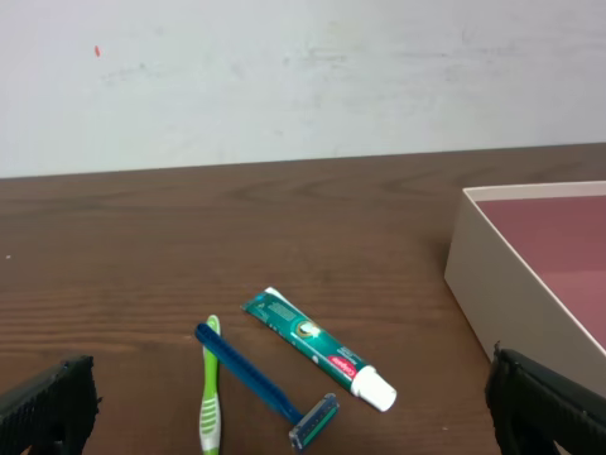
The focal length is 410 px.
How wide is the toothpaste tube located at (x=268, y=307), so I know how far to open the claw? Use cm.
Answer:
about 2.1 cm
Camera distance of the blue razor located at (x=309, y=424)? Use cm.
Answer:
about 24.7 cm
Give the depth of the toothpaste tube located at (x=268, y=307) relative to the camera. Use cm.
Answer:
about 33.2 cm
